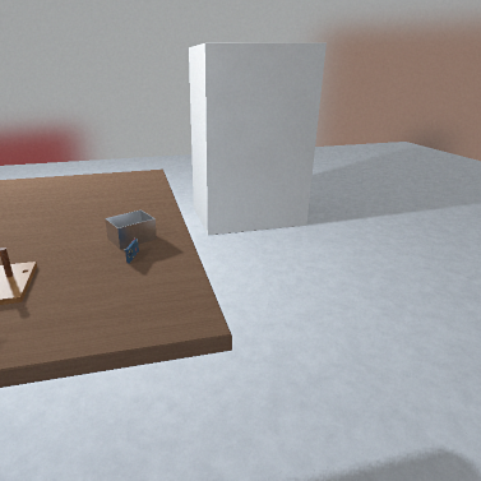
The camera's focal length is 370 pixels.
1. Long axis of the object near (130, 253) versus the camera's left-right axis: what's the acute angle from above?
85 degrees.
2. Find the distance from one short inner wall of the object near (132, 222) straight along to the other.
8.1 cm.
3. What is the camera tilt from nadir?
65 degrees.
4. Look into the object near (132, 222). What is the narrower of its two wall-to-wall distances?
6.3 cm.
